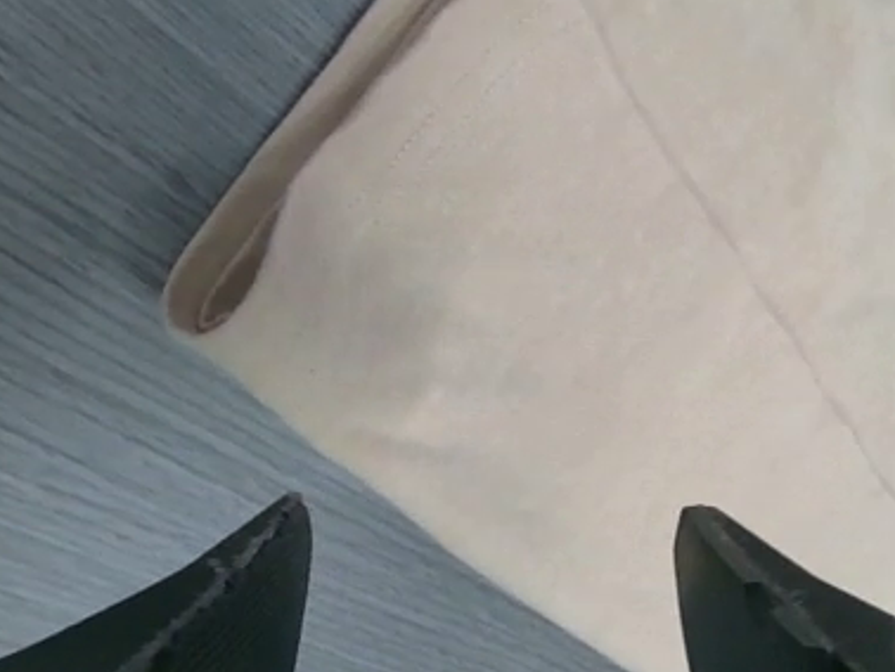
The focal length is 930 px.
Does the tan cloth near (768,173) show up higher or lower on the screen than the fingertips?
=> Higher
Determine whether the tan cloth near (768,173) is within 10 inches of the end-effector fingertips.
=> Yes
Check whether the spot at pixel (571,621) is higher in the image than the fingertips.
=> No
